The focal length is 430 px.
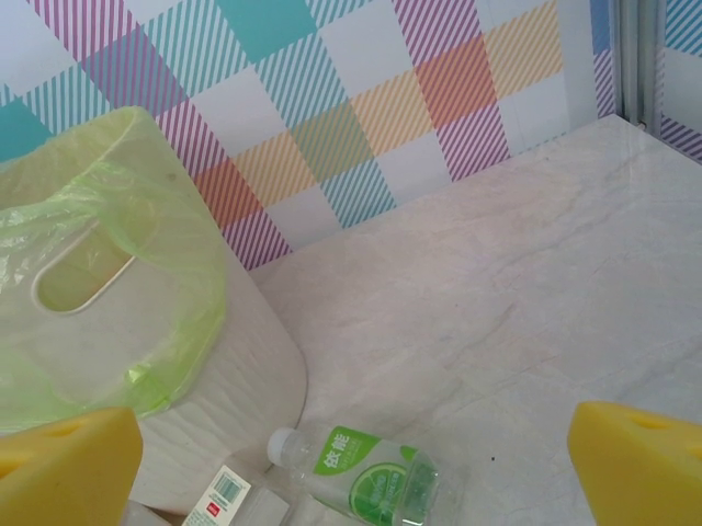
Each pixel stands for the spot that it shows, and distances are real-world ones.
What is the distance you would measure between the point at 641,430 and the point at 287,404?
0.372 meters

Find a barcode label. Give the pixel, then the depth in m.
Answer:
(228, 495), 0.326 m

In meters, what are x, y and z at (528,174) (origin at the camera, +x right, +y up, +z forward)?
(0.235, 0.116, 0.554)

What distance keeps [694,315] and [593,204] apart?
16.7 cm

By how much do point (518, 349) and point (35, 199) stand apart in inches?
19.10

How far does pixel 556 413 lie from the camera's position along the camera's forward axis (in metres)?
0.334

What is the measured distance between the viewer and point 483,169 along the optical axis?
616mm

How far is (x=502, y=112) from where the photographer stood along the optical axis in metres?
0.572

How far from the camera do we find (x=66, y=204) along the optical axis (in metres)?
0.226

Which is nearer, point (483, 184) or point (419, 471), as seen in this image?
point (419, 471)

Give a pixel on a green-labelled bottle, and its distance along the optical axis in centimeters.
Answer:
[362, 477], 30.4 centimeters

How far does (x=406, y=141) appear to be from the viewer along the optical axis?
58.3cm

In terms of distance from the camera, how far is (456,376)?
39.4cm

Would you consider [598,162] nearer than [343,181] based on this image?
Yes

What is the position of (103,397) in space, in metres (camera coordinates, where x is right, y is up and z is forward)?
(-0.155, -0.085, 0.273)

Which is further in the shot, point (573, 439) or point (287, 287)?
point (287, 287)

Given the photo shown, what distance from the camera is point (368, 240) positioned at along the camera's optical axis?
23.52 inches

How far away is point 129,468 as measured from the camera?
90mm

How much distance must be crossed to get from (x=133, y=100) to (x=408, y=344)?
1.420ft
